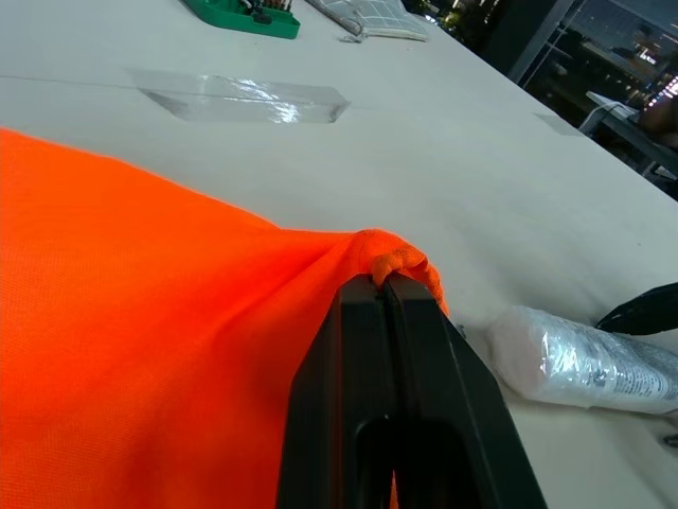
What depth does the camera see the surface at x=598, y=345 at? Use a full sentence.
From the viewpoint of this photo, the surface at x=598, y=345 is 19.2 centimetres away.
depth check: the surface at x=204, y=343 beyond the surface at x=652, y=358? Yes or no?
no
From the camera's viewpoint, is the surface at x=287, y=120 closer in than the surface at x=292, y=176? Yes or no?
no
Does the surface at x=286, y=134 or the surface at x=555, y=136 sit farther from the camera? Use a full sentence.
Between the surface at x=555, y=136 and the surface at x=286, y=134, the one that lies farther from the camera is the surface at x=555, y=136.
